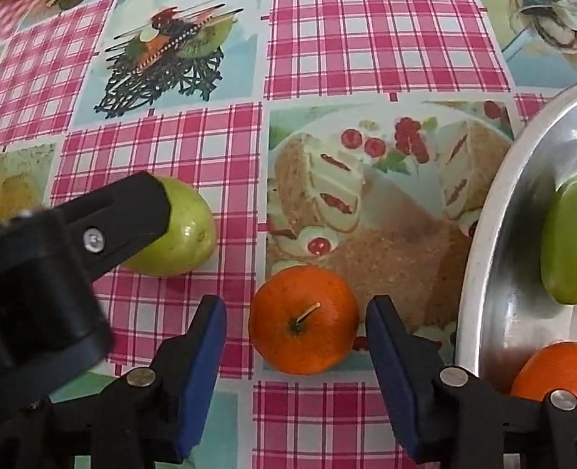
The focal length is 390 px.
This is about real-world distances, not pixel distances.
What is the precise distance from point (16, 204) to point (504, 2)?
1.042 feet

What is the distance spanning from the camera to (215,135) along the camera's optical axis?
0.174 meters

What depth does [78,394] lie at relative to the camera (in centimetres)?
14.9

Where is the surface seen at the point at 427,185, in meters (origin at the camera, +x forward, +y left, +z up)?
(0.150, -0.057, 0.020)

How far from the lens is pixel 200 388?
0.271 feet

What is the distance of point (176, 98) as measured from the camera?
0.185 m

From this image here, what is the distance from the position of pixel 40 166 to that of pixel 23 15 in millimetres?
209

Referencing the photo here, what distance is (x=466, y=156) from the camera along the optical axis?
150 millimetres

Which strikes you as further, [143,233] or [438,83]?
[438,83]

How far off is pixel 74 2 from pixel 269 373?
0.315m

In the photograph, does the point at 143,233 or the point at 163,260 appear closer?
the point at 143,233

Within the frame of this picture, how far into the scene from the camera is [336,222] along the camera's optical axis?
0.501 ft

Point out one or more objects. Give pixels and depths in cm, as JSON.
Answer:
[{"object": "metal tray", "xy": [493, 215], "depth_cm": 11.0}, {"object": "loose orange", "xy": [304, 318], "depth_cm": 11.6}]

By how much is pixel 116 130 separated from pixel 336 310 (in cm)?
15.1

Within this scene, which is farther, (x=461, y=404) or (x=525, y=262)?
(x=525, y=262)

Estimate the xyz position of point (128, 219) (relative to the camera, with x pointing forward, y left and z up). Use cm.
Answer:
(9.0, 4.0, 0.3)

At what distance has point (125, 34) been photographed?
211 mm

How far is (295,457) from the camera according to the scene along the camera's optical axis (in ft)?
0.421
